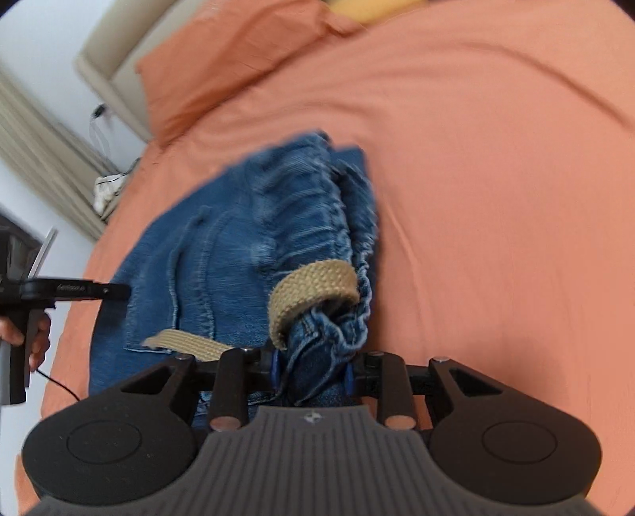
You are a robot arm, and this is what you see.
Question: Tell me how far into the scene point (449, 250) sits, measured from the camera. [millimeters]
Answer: 186

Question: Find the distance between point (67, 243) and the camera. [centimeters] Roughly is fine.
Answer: 123

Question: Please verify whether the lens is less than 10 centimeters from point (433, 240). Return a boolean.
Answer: false

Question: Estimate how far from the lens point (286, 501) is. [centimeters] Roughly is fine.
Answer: 4

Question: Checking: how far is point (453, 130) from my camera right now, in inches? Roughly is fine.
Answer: 9

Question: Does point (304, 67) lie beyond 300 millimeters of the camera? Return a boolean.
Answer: true

